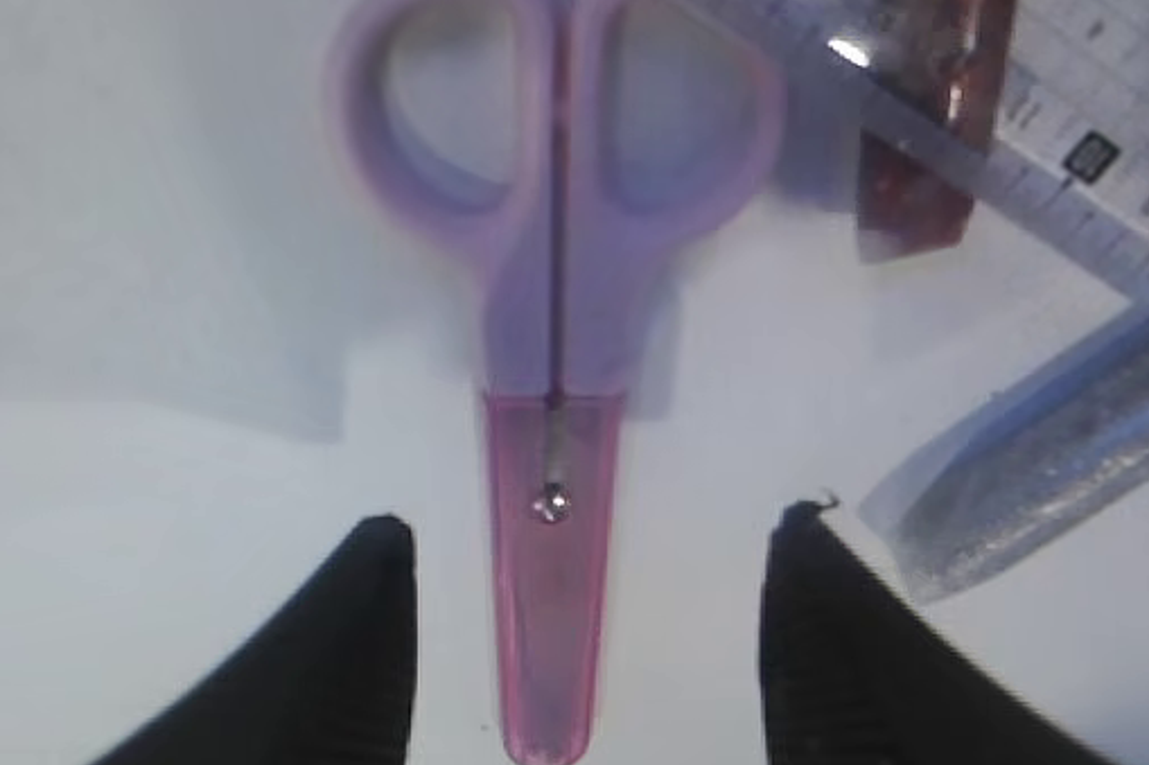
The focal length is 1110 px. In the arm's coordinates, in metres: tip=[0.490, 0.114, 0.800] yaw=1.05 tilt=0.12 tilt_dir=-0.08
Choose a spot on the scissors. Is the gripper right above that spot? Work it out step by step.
Scissors: at (551, 362)
Spot straight below the gripper: (580, 440)
Gap right in the picture ≈ -0.003 m
Gap up in the picture ≈ 0.012 m
Picture right, in the arm's axes = (cos(yaw), sin(yaw)) = (cos(1.05), sin(1.05)) = (0.498, 0.867)
Picture up, in the arm's axes = (-sin(yaw), cos(yaw)) = (-0.867, 0.498)
Move = gap right × picture right + gap up × picture up = -0.003 × (0.498, 0.867) + 0.012 × (-0.867, 0.498) = (-0.012, 0.003) m
Goal = tip + move = (0.490, 0.114) + (-0.012, 0.003) = (0.478, 0.117) m
Length of the move = √((-0.012)² + 0.003²) = 0.012 m
Lined up (within 0.02 m)? 0.012 < 0.02, so yes
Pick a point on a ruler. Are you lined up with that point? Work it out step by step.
Ruler: at (931, 48)
Spot straight below the gripper: (580, 440)
Gap right in the picture ≈ 0.036 m
Gap up in the picture ≈ 0.053 m
Picture right, in the arm's axes = (cos(yaw), sin(yaw)) = (cos(1.05), sin(1.05)) = (0.498, 0.867)
Picture up, in the arm's axes = (-sin(yaw), cos(yaw)) = (-0.867, 0.498)
Move = gap right × picture right + gap up × picture up = 0.036 × (0.498, 0.867) + 0.053 × (-0.867, 0.498) = (-0.028, 0.058) m
Goal = tip + move = (0.490, 0.114) + (-0.028, 0.058) = (0.462, 0.172) m
Length of the move = √((-0.028)² + 0.058²) = 0.064 m
Lined up (within 0.02 m)? 0.064 ≥ 0.02, so no
